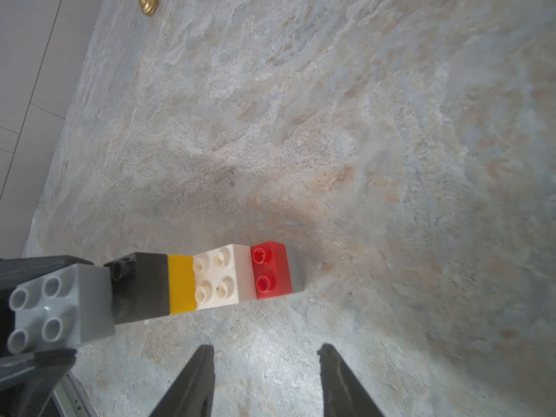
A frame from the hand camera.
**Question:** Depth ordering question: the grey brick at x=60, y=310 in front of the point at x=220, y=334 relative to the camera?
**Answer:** Yes.

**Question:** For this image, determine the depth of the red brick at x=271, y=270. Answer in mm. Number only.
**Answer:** 145

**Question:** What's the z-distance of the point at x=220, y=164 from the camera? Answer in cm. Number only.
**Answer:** 23.6

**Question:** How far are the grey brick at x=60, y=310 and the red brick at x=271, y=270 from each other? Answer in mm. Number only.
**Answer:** 107

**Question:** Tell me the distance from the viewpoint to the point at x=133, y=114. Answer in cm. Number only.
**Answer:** 33.8

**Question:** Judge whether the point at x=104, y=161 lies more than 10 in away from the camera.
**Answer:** Yes.

